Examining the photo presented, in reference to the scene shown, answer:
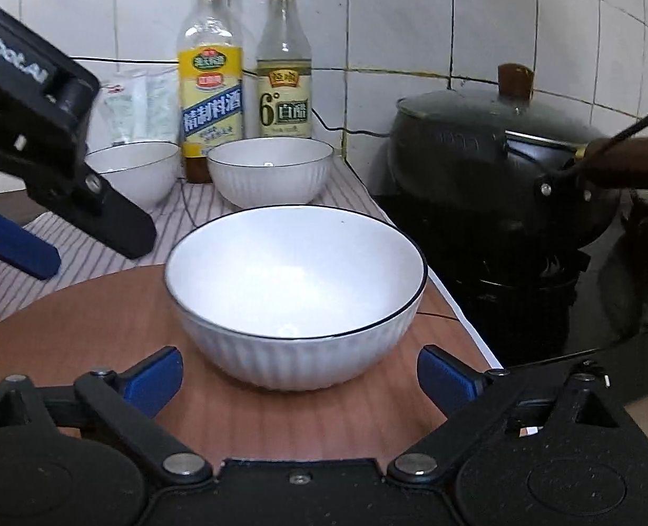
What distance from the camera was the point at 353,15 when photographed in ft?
1.442

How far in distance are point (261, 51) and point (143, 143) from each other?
17.4 centimetres

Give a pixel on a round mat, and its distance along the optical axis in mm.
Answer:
[42, 371], 175 mm

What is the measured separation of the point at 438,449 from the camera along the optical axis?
0.202 ft

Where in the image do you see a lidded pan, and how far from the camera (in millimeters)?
[490,161], 282 millimeters

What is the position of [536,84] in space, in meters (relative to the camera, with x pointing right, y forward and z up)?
(0.348, 0.520, 0.287)

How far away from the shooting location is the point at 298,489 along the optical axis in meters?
0.053

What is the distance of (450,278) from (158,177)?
0.285 meters

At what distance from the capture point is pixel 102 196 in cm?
10.6

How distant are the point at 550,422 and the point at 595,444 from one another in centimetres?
1.2

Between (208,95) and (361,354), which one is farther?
(208,95)

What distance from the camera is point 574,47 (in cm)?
49.2

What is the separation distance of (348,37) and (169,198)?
30.9 centimetres

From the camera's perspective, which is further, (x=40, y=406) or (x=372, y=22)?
(x=372, y=22)

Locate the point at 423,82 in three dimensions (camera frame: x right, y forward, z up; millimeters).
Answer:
(143, 500, 254)

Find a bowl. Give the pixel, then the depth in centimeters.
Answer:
(295, 293), 21.4 centimeters

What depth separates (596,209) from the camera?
26.9 cm

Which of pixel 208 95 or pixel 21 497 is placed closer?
pixel 21 497

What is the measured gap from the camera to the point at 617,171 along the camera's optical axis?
180mm

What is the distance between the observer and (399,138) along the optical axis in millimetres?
369
